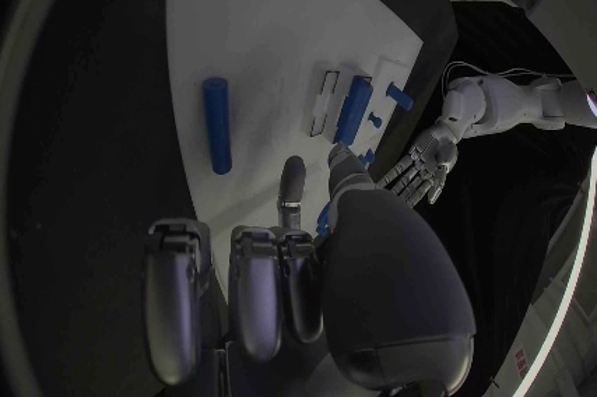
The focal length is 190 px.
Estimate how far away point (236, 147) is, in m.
0.131
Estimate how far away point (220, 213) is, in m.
0.153
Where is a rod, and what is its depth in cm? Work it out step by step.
Location: (217, 125)
Edge pixels: (214, 77), (220, 173)
Span in the image = √((220 - 214)² + (173 - 77)²) = 96 px
Real span ≈ 5.0 cm
Distance = focal length × real span / span in the image = 190 × 5.0 / 96 = 9.9 cm
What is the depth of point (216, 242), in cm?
15.0
